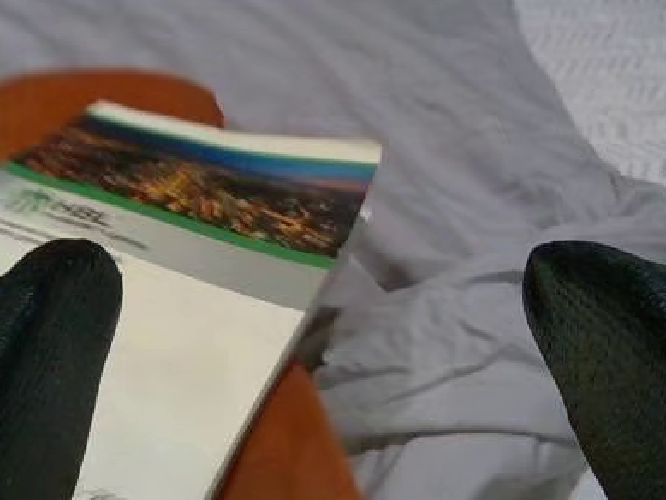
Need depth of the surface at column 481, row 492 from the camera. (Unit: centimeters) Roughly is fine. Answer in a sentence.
Seen from the camera, the surface at column 481, row 492 lies at a depth of 19 cm.

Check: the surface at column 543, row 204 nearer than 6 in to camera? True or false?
False

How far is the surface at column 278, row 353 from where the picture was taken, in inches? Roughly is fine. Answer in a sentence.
In camera coordinates, the surface at column 278, row 353 has a depth of 7 in.

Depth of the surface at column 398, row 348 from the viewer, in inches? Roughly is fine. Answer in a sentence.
The range from the camera to the surface at column 398, row 348 is 9 in.

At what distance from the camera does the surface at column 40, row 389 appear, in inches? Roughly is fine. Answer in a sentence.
The surface at column 40, row 389 sits 3 in from the camera.

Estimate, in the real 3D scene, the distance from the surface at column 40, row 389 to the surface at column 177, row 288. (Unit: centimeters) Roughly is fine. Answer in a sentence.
The surface at column 177, row 288 lies at a distance from the surface at column 40, row 389 of about 12 cm.

